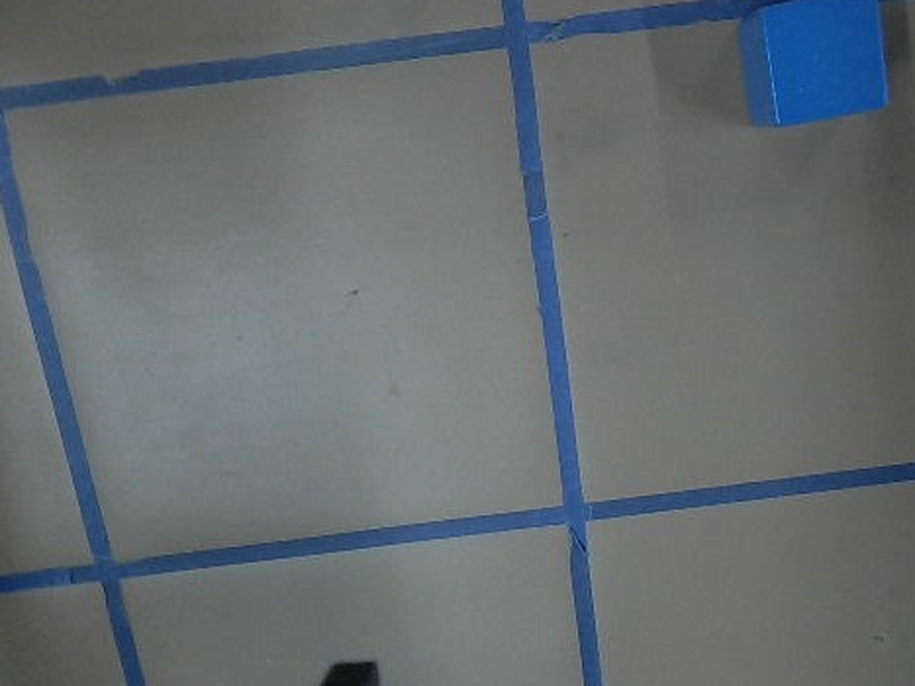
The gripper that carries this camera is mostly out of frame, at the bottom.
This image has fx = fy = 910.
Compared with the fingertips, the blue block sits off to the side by 8cm right.
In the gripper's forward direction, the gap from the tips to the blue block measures 23cm.
